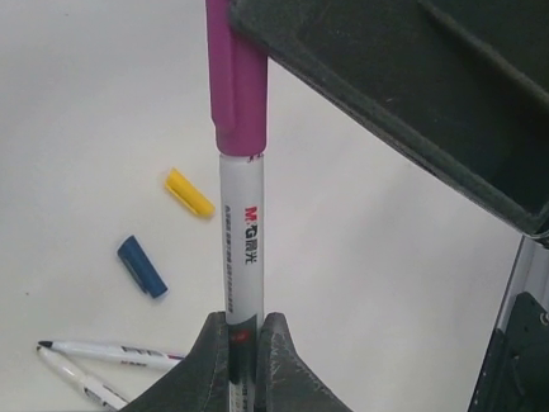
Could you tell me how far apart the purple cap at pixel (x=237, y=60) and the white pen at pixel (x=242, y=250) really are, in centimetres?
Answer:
4.2
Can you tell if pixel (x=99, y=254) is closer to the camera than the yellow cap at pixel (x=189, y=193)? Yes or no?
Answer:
Yes
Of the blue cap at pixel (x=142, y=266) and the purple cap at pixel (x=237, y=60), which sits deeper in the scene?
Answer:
blue cap
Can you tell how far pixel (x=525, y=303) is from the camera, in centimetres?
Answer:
52.0
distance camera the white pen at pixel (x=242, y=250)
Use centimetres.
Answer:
11.3
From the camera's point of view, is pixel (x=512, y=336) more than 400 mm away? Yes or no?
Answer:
Yes
